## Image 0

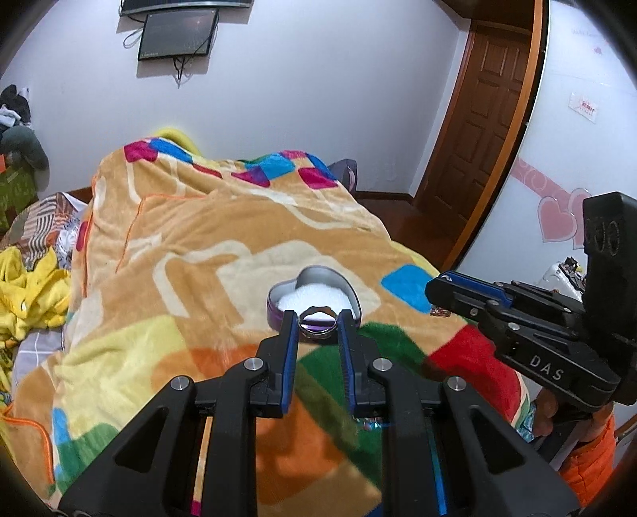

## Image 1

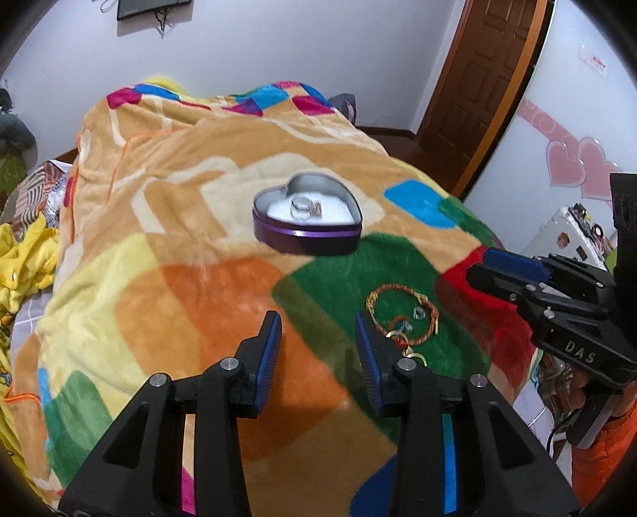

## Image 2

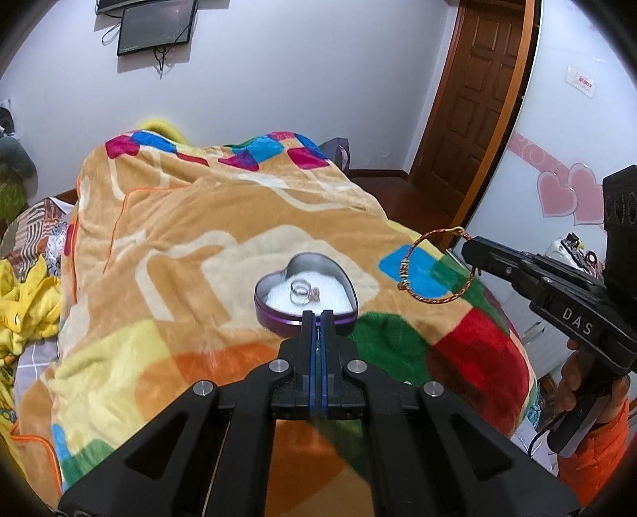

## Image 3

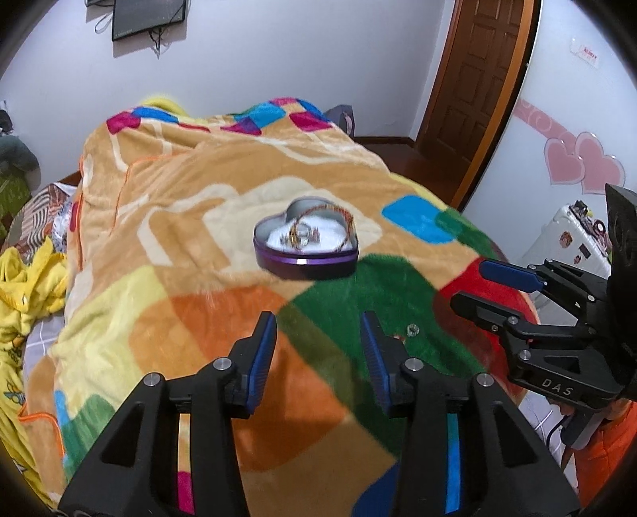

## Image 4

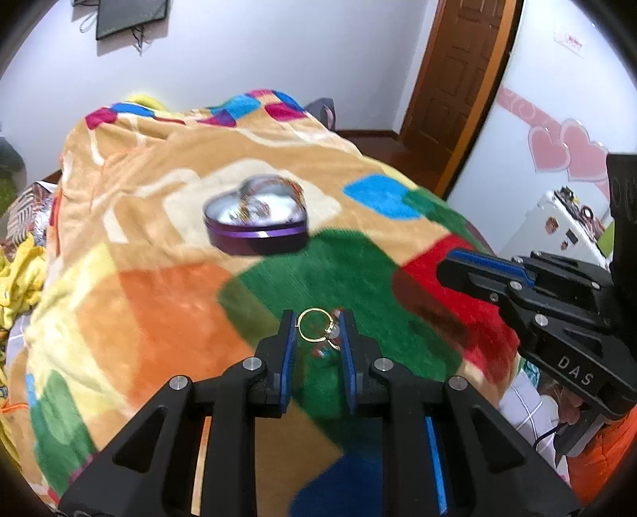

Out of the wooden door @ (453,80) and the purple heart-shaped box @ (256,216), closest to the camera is the purple heart-shaped box.
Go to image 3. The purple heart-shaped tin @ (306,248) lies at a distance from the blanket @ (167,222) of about 167 mm.
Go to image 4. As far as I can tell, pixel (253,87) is 1208 mm from the camera.
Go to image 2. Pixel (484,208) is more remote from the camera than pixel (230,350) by 817 mm.
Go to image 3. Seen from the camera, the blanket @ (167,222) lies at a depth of 243 mm.
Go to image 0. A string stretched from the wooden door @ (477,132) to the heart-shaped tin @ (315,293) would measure 2004 mm.
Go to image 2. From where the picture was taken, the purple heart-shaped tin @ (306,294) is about 246 mm away.
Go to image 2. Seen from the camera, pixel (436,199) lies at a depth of 1933 mm.
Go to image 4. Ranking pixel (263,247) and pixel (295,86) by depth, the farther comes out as pixel (295,86).
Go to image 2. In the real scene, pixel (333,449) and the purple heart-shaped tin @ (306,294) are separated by 151 mm, point to point.
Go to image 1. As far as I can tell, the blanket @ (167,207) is 219 mm from the camera.
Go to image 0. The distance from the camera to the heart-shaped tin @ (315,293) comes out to 286 mm.
